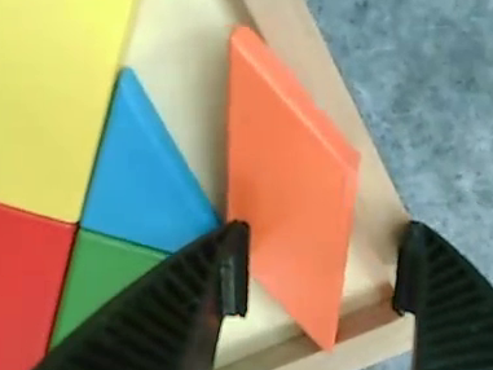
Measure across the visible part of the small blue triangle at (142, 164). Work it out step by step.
Actual span ≈ 2.1 cm
Edge pixels: (85, 198), (175, 145)
Span in pixels = √((175 − 85)² + (198 − 145)²) = 104 px
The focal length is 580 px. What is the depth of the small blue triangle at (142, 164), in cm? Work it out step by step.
Depth = focal length × actual span ÷ span in pixels = 580 × 2.1 ÷ 104 = 11.7 cm
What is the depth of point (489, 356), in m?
0.086
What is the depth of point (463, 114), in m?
0.122
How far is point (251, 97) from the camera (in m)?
0.110
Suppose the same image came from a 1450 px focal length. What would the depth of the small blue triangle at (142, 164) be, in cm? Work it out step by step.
Depth = focal length × actual span ÷ span in pixels = 1450 × 2.1 ÷ 104 = 29.3 cm
